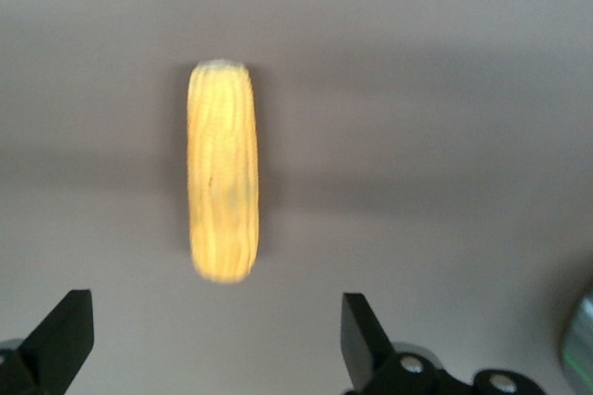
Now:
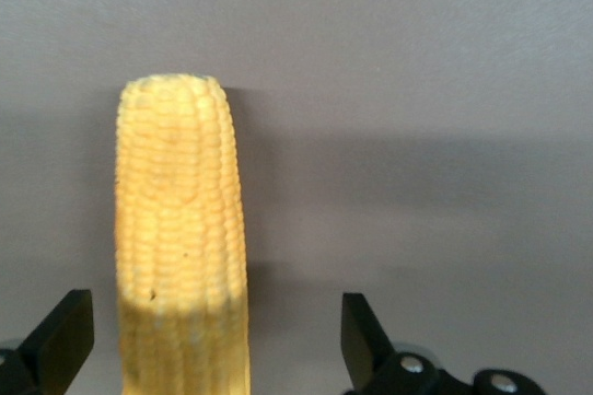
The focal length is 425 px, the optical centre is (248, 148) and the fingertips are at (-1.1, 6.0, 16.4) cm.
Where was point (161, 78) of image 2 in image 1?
[214, 69]
